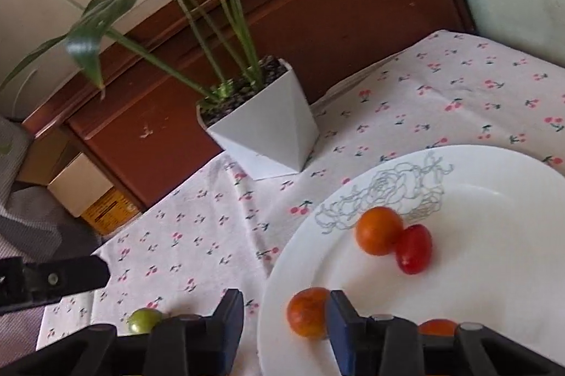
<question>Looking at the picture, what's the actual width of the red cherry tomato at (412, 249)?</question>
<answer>About 2.2 centimetres</answer>
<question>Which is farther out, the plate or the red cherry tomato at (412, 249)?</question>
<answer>The red cherry tomato</answer>
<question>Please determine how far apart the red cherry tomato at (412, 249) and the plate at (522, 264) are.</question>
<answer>About 6.3 centimetres</answer>
